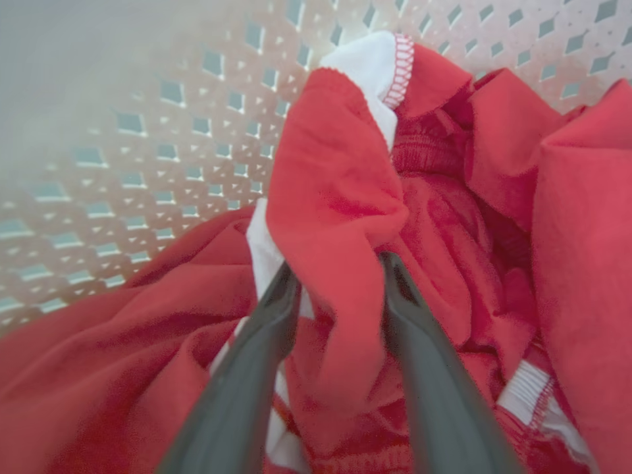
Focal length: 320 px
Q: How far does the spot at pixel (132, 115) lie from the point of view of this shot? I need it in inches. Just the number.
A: 3.6
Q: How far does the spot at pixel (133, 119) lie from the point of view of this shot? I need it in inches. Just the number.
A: 3.7
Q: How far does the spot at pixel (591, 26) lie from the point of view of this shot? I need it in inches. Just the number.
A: 4.3
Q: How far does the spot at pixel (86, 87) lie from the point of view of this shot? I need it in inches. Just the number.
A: 3.1
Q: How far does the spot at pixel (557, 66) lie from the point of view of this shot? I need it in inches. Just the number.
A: 5.0
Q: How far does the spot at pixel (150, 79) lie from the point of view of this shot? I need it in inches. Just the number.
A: 3.5
